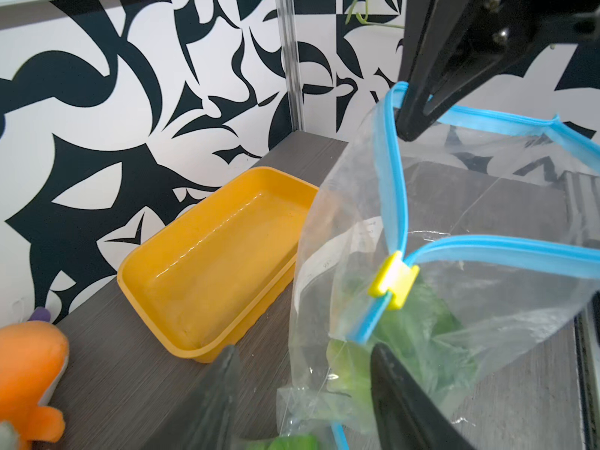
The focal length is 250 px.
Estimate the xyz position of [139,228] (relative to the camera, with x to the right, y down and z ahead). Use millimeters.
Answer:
(-334, 6, 523)

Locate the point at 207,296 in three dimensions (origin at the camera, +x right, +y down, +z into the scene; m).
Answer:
(-0.158, 0.114, 0.436)

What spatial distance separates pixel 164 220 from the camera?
56.5 cm

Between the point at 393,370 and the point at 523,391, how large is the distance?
1.217 ft

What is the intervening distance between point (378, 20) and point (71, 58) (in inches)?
23.80

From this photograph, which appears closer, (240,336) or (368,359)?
(368,359)

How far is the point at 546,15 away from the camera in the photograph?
0.116 metres

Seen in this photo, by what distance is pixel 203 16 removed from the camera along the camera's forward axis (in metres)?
0.507

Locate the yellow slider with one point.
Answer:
[393,280]

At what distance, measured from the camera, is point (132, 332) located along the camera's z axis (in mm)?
414

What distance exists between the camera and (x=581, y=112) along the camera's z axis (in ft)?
1.621

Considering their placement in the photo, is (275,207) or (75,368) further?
(275,207)

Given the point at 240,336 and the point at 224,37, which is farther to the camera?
the point at 224,37

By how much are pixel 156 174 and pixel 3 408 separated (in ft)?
1.229

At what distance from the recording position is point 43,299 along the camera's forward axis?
1.391ft

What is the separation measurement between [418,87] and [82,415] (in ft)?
1.678

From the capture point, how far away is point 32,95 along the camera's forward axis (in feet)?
1.137

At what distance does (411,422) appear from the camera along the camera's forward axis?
6.4cm
